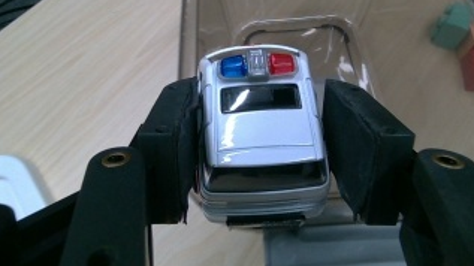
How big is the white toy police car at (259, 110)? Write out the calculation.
Physical size ≈ 5.3 cm
Opposite edges: (256, 47), (266, 221)
Size in the image = √((266 - 256)² + (221 - 47)²) = 174 px
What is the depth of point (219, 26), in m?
0.268
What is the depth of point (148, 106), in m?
0.312
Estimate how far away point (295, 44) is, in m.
0.329
